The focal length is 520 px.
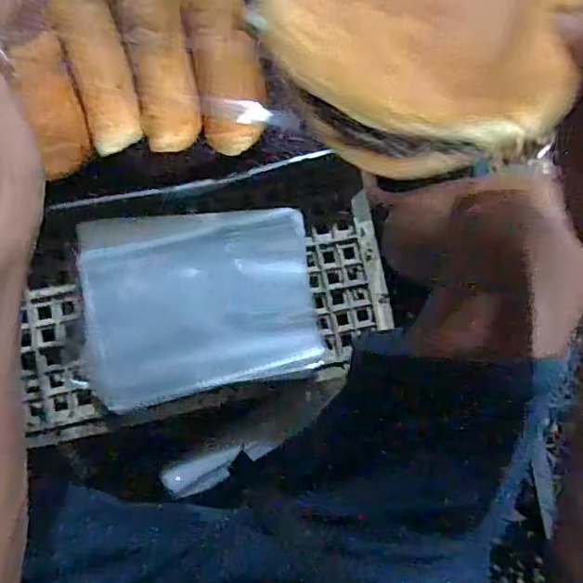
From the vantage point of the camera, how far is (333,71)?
21.5cm

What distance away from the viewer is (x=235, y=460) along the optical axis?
0.499 metres

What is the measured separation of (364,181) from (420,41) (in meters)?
0.337

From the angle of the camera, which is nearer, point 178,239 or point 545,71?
point 545,71

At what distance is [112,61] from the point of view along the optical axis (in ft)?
1.382

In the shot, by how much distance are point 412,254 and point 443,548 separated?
0.273 m

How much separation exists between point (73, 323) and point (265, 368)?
0.192 metres

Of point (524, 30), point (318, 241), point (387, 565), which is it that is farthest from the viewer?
point (318, 241)

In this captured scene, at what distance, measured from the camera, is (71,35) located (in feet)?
1.347

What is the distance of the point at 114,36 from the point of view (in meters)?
0.418

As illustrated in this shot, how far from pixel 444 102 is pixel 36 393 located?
1.472ft

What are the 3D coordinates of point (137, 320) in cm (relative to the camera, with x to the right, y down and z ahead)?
(-14.3, 2.7, 48.5)

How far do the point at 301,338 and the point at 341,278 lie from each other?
8.2cm

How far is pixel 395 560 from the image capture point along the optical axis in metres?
0.383

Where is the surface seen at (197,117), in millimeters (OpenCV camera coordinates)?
(-79, -145, 436)

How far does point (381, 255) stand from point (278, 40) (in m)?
0.355

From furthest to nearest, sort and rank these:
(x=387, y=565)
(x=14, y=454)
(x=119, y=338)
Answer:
(x=119, y=338) > (x=387, y=565) > (x=14, y=454)

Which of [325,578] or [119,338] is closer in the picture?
[325,578]

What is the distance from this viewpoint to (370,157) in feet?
0.792

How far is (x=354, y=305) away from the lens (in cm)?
54.3

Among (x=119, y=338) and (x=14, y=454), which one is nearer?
(x=14, y=454)

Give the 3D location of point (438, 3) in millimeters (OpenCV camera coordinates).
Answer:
(62, -121, 220)

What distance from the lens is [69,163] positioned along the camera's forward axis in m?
0.440
